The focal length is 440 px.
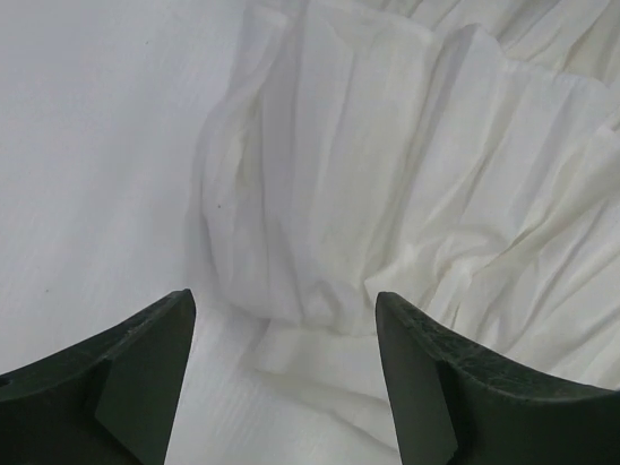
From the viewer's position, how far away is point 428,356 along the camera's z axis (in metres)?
0.089

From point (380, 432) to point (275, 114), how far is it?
7.97 inches

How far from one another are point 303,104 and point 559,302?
0.205 metres

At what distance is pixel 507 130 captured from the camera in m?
0.276

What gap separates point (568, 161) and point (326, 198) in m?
0.159

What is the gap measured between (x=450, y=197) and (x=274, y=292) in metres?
0.121

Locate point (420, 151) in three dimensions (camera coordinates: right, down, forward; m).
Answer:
(0.066, -0.048, 0.267)

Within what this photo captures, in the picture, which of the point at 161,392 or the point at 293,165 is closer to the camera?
the point at 161,392

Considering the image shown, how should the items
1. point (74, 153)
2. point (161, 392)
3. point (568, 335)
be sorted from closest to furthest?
point (161, 392) < point (74, 153) < point (568, 335)

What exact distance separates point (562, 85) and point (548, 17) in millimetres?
42

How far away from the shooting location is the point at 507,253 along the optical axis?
27.9cm

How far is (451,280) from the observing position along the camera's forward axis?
0.899ft

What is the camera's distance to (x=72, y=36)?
0.233 meters

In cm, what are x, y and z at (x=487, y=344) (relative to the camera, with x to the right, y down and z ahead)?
(11.2, 7.1, 27.9)

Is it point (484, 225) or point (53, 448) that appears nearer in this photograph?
point (53, 448)

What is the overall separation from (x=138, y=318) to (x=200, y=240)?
0.137 m

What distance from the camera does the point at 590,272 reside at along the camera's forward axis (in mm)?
290

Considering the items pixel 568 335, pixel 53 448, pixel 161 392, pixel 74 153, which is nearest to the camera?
pixel 53 448

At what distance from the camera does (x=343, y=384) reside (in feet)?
0.873

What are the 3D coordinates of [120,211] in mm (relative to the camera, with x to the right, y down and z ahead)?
(-104, -12, 241)

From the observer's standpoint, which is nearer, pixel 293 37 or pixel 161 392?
pixel 161 392

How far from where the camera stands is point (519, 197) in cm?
27.9

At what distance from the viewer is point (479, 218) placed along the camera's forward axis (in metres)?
0.275
